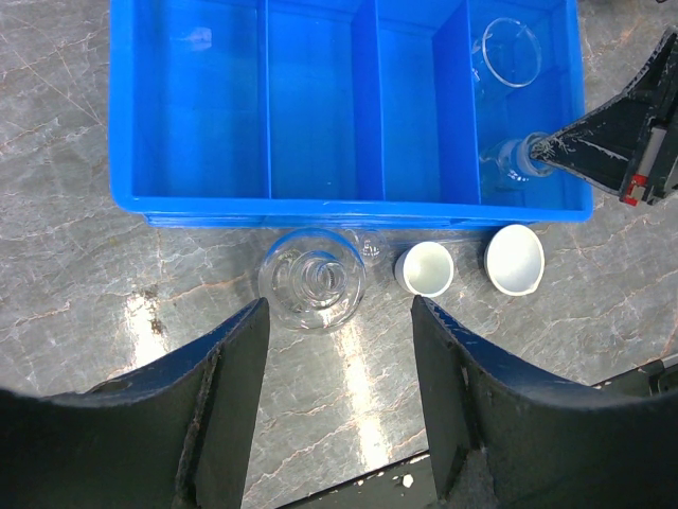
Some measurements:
Query: How far would I have to move to get from point (549, 65) to point (301, 357) in a straight line, in cm? Just the number.
Result: 33.0
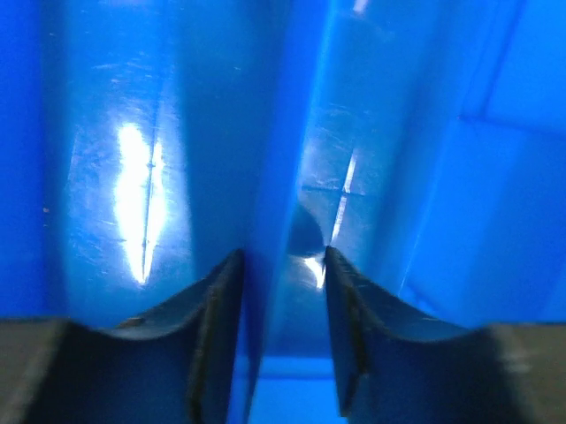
Query: How far would I have to move to get from point (164, 291) to point (234, 288) in a straight line, in cm? Just the number.
Result: 4.2
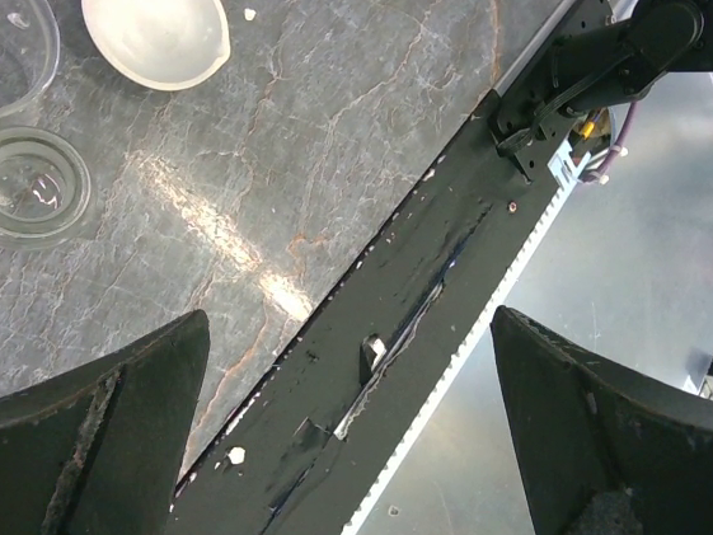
Query: How far would I have to move to get from point (162, 62) to point (280, 6) in a straight line, in cm? Just the number.
Result: 8.5
